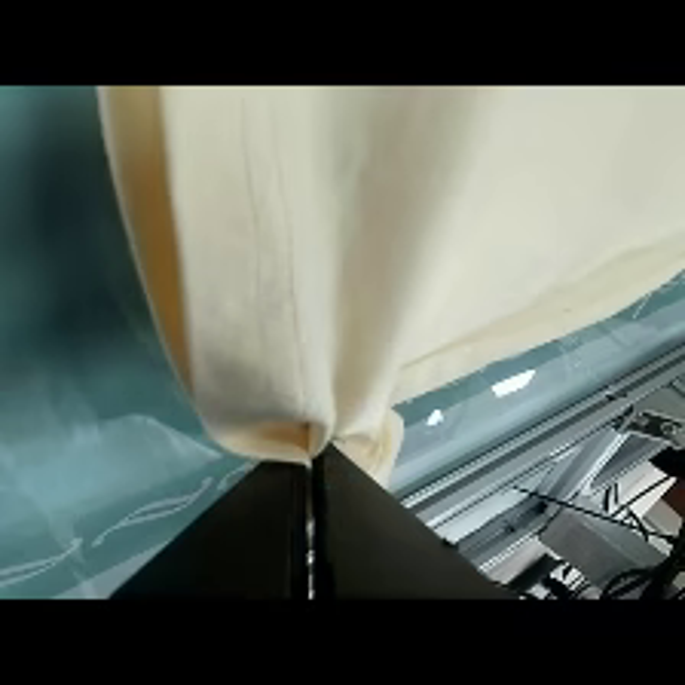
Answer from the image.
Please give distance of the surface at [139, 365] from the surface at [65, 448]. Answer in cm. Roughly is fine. ~2 cm.
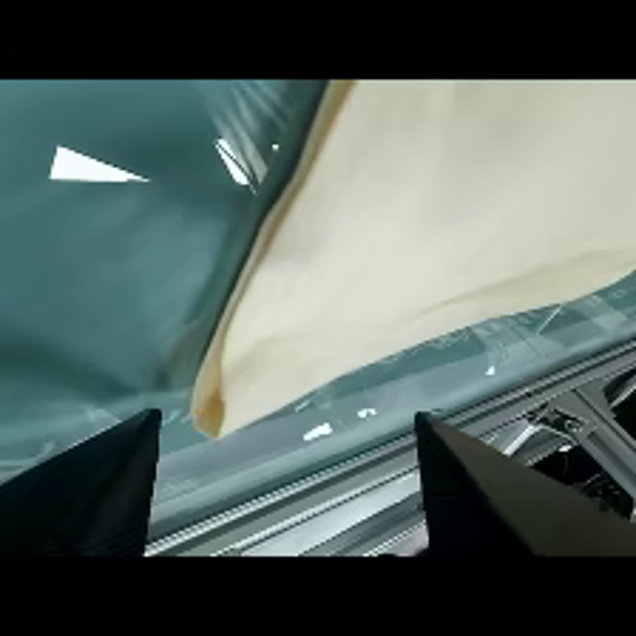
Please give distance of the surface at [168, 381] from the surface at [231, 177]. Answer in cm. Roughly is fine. ~7 cm.
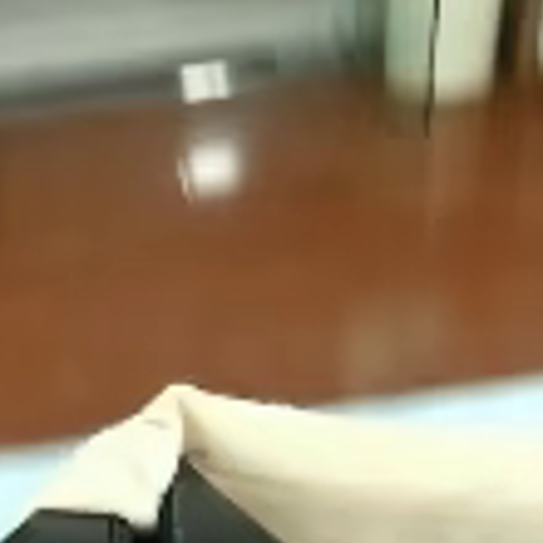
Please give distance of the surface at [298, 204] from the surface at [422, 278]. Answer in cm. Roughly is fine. ~21 cm.
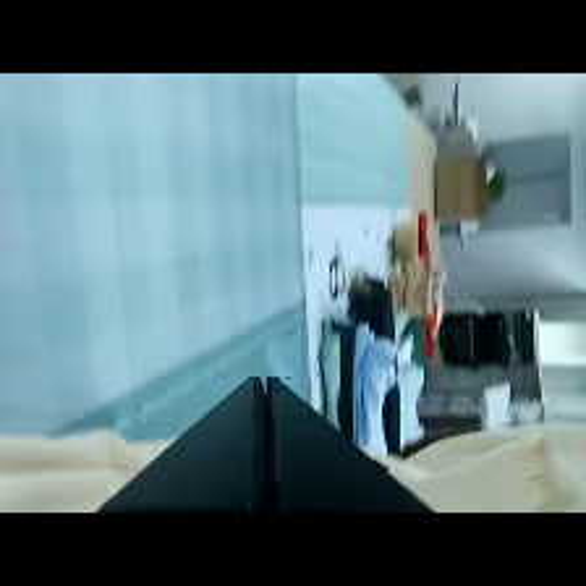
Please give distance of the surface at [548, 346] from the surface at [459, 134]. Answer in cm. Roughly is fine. ~171 cm.
